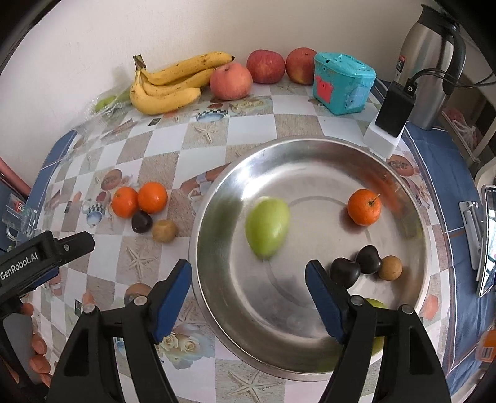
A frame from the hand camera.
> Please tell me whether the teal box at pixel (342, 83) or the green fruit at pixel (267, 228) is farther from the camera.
The teal box.
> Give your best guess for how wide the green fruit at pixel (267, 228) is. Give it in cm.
4 cm.
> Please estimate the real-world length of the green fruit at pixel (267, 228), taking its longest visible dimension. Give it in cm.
6 cm.
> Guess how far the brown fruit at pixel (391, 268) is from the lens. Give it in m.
0.13 m.
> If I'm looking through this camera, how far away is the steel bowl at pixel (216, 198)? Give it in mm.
175 mm.
